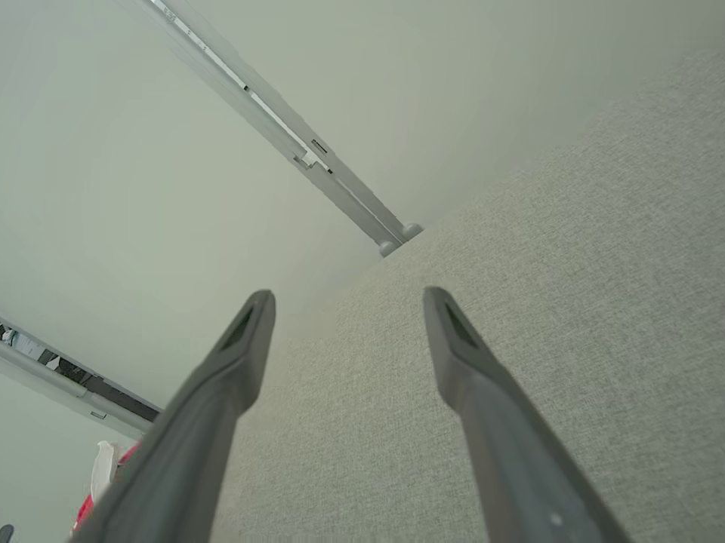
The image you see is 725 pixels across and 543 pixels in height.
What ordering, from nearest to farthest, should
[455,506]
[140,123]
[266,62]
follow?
1. [455,506]
2. [266,62]
3. [140,123]

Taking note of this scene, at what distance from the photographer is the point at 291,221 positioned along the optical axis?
827 millimetres

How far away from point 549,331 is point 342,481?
0.18 meters

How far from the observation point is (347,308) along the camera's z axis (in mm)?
460

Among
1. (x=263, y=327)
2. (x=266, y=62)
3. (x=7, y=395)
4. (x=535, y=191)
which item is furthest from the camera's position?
(x=7, y=395)

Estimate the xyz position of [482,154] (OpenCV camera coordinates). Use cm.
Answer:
(22.7, -22.1, 72.2)

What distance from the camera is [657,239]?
23.1 cm

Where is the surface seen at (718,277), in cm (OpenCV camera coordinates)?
(17.8, 0.3, 19.3)

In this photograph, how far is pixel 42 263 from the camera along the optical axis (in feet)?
3.05

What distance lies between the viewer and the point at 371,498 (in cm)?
25.1

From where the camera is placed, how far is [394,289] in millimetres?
407

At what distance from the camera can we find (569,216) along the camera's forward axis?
0.30 meters

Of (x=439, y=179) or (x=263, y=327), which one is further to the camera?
(x=439, y=179)

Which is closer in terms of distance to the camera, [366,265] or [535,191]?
[535,191]

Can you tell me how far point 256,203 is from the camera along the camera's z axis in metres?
0.81

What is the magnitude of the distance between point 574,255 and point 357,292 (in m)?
0.27

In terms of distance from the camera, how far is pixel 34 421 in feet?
2.75

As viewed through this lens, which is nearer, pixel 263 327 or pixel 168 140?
pixel 263 327

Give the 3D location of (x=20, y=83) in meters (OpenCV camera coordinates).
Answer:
(-0.687, -0.381, 0.678)

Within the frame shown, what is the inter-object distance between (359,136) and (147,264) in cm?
63.0

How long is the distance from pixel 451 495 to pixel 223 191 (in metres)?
0.74

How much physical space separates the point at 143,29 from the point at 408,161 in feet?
1.75

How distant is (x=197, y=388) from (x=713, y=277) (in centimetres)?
24.3
